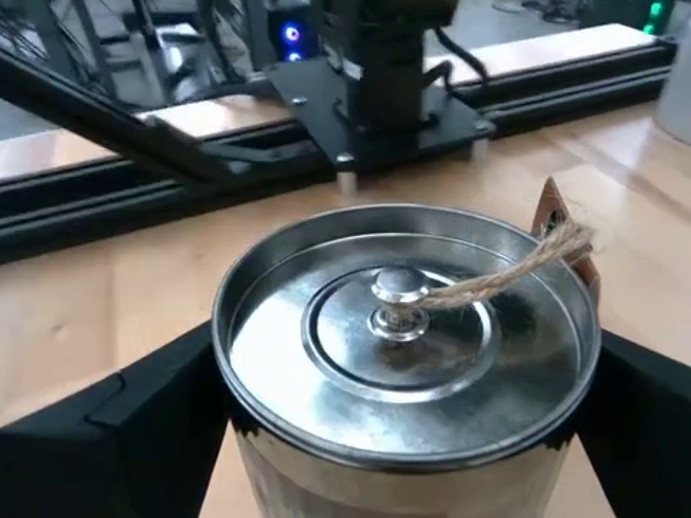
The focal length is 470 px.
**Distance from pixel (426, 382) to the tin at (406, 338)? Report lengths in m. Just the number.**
0.010

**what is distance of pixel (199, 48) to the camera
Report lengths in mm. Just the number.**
2600

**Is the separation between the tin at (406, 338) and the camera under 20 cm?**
Yes.

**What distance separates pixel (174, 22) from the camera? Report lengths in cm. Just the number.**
278.2

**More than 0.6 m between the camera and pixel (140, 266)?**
No.

